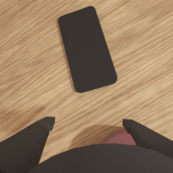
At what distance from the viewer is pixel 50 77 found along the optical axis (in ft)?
0.905

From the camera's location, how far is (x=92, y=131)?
0.252 m

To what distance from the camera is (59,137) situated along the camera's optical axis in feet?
0.842

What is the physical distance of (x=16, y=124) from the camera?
0.270m

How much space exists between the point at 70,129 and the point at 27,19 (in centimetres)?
23.9

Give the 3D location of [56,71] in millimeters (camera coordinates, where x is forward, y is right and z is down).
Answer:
(276, -56, -28)

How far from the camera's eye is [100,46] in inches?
10.41

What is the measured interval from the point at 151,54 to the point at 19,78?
0.246m

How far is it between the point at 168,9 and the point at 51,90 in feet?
0.837

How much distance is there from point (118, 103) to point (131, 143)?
0.239 feet

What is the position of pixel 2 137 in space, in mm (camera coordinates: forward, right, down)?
(270, -155, 94)

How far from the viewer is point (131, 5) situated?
0.912 feet

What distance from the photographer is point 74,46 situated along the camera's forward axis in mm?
271

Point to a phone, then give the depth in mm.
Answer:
(86, 50), 267 mm

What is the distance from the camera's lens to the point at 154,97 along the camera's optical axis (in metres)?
0.248
